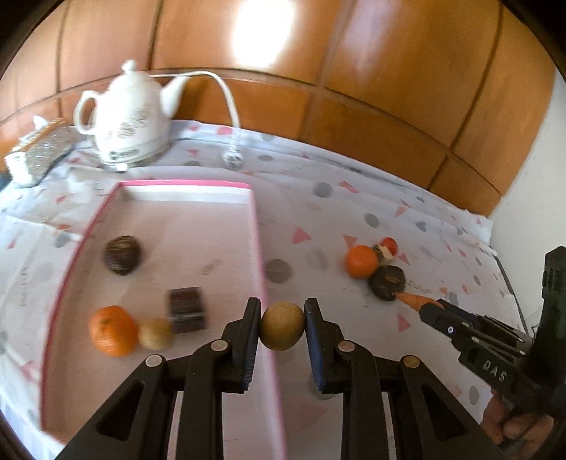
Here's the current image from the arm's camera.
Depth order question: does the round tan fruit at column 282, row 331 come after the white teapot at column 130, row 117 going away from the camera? no
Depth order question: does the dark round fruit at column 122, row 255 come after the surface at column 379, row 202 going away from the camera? no
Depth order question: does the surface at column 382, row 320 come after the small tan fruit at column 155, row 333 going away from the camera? yes
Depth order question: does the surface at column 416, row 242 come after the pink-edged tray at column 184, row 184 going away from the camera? yes
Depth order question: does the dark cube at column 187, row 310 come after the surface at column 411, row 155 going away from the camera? no
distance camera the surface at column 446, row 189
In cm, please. about 49.5 centimetres
